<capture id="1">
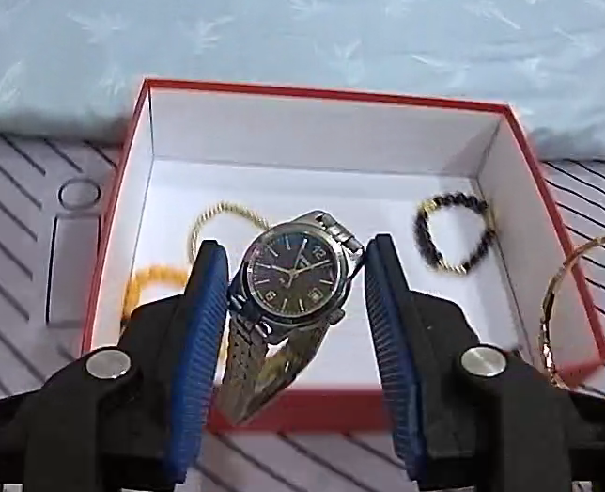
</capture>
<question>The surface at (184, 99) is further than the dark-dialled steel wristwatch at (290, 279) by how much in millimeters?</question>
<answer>203 mm.</answer>
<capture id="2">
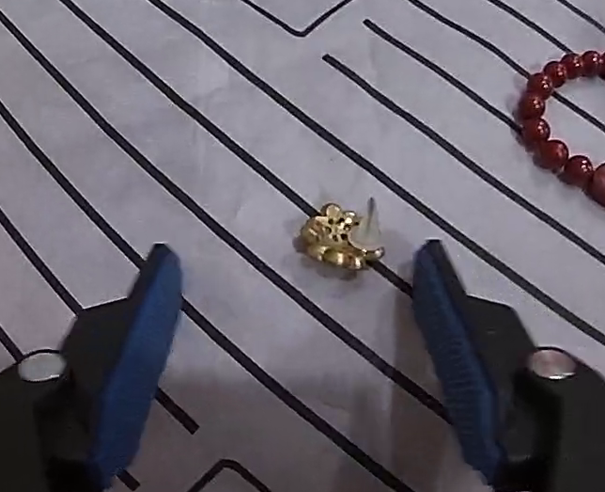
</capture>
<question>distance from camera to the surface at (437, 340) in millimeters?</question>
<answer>110 mm.</answer>
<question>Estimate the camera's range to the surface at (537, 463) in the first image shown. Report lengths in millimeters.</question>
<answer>65 mm.</answer>
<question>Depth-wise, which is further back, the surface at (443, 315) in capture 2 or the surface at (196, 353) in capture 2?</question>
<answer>The surface at (196, 353) in capture 2.</answer>
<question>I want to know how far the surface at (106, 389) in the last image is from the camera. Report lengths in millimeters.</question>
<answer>77 mm.</answer>
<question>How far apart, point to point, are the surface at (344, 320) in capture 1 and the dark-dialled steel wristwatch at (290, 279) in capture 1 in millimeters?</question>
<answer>195 mm.</answer>
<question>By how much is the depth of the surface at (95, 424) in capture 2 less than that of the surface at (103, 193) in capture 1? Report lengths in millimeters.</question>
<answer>270 mm.</answer>
